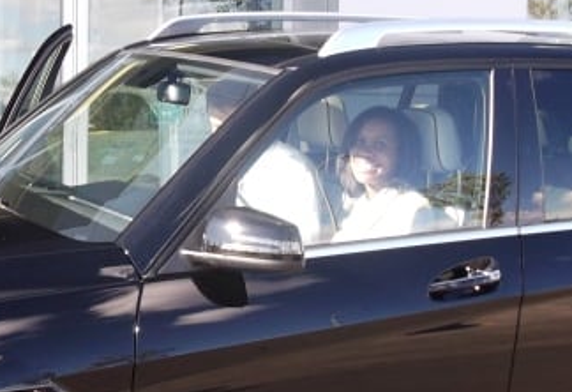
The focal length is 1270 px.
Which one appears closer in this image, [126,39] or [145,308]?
[145,308]

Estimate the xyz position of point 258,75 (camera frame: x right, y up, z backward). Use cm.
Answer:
(-8, 36, -380)

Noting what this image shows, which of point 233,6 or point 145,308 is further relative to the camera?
point 233,6

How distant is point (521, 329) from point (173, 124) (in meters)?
1.21

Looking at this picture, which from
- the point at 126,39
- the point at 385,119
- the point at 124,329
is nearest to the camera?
the point at 124,329

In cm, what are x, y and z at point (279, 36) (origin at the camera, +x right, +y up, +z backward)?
(-2, 53, -429)

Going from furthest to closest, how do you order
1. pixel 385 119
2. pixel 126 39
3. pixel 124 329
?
pixel 126 39, pixel 385 119, pixel 124 329

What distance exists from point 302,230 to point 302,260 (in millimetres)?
281

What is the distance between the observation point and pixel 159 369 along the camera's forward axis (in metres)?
3.27

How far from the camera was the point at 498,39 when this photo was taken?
4247mm

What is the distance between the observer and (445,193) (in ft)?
12.8

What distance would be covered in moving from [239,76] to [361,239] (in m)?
0.63

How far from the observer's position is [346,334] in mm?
3530

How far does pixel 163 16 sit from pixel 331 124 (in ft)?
22.1

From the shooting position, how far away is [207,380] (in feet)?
10.9

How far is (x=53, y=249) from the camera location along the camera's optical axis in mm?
3358

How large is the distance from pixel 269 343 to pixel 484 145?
1.04m

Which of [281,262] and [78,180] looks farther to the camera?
[78,180]

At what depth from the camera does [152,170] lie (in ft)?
12.1

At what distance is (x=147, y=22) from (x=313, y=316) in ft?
23.3

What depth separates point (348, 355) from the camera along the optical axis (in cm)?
353

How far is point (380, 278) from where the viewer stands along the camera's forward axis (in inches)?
143

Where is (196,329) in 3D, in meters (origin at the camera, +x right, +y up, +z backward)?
(-0.23, -0.35, -3.33)
